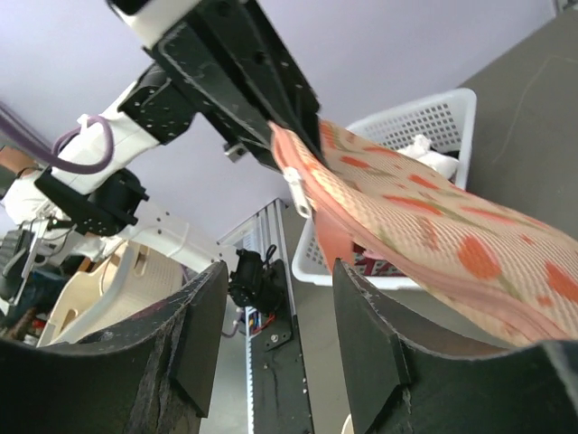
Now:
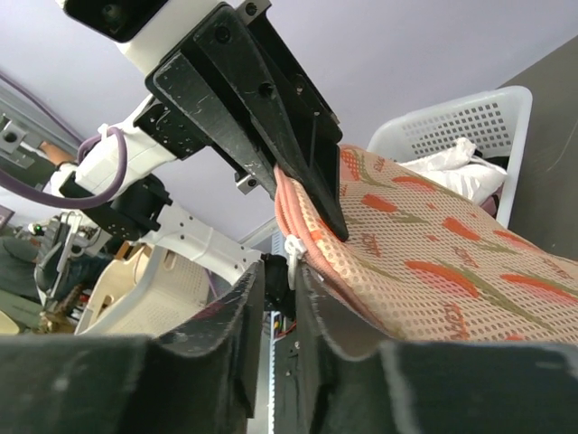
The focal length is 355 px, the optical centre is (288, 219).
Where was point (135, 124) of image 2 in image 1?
[120, 109]
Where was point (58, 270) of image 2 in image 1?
[22, 277]
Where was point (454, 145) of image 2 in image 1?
[412, 142]
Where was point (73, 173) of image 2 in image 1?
[49, 166]
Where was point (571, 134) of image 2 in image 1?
[509, 131]
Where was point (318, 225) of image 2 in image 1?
[312, 159]
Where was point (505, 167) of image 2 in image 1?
[457, 158]
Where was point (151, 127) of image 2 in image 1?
[135, 111]
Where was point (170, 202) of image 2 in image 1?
[146, 198]
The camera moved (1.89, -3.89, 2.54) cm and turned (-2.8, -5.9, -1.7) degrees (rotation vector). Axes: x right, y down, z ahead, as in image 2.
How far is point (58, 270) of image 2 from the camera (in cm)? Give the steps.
In image 1: (22, 277)
Lens distortion: small
Corrected for the turn = (22, 277) rotated by (2.8, 5.9, 1.7) degrees = (75, 249)
Disparity in y = 249 - 270 = -21 px
Pixels from centre = 249 - 219 = 30 px
Depth = (focal length × move down - pixels from centre × move ahead) / disparity = (355 × (-3.89) - 30 × 2.54) / (-21) = (-1380.95 - 76.2) / (-21) = -1457.15 / (-21) = 69.4 cm
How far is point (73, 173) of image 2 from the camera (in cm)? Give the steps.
In image 1: (49, 166)
Lens distortion: small
Corrected for the turn = (49, 166) rotated by (2.8, 5.9, 1.7) degrees = (99, 146)
Disparity in y = 146 - 173 = -27 px
Pixels from centre = 146 - 219 = -73 px
Depth = (focal length × move down - pixels from centre × move ahead) / disparity = (355 × (-3.89) - (-73) × 2.54) / (-27) = (-1380.95 - (-185.42)) / (-27) = -1195.53 / (-27) = 44.3 cm
